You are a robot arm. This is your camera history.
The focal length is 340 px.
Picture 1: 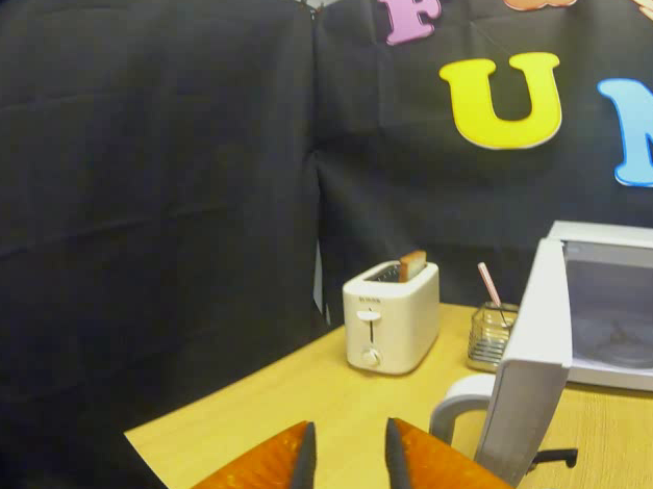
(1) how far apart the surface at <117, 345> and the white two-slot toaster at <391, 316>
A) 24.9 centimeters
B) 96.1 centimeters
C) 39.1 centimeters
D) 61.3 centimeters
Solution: D) 61.3 centimeters
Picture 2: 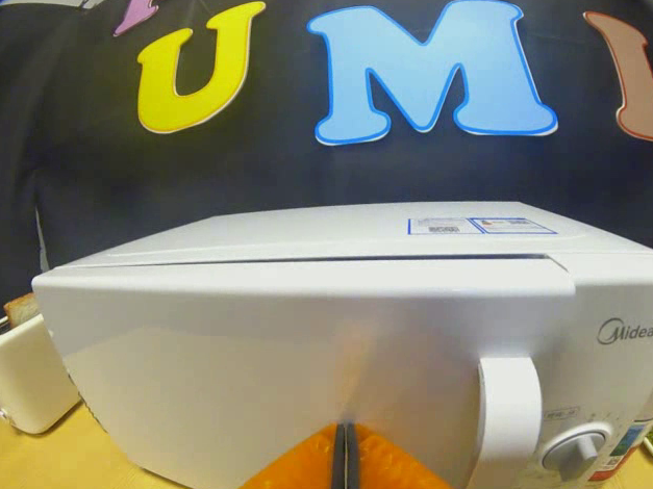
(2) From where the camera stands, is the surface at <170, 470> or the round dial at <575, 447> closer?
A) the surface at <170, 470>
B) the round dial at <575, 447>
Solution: B) the round dial at <575, 447>
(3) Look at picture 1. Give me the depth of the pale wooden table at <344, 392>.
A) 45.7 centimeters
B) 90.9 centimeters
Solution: A) 45.7 centimeters
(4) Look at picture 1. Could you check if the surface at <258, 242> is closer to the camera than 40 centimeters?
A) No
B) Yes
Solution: A) No
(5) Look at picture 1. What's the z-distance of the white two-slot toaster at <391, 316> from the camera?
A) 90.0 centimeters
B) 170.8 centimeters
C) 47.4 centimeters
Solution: C) 47.4 centimeters
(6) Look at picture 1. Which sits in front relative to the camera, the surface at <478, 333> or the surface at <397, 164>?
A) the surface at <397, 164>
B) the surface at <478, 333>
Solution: B) the surface at <478, 333>
